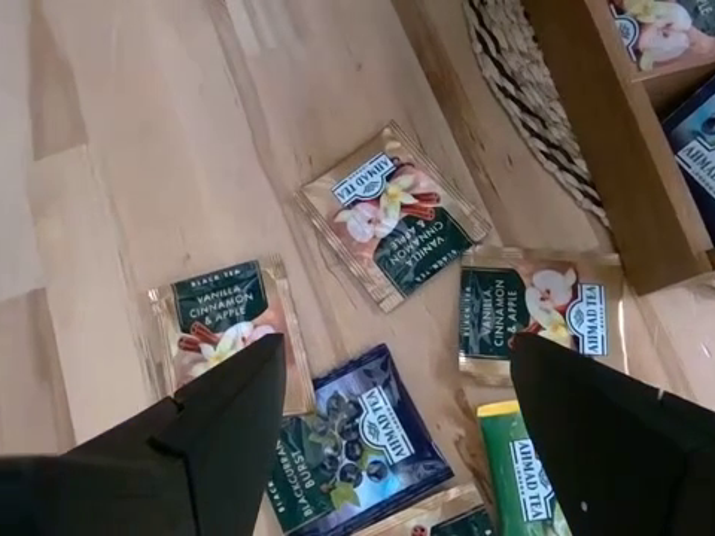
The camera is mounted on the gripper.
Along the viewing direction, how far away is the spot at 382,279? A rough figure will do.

About 23 centimetres.

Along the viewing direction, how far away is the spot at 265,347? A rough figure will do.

About 9 centimetres.

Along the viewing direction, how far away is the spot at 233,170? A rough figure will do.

About 25 centimetres.

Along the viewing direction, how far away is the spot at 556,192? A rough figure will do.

About 24 centimetres.

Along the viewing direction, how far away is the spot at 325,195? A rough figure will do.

About 24 centimetres.

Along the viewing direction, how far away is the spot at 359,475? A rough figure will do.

About 21 centimetres.

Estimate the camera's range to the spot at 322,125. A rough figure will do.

About 25 centimetres.

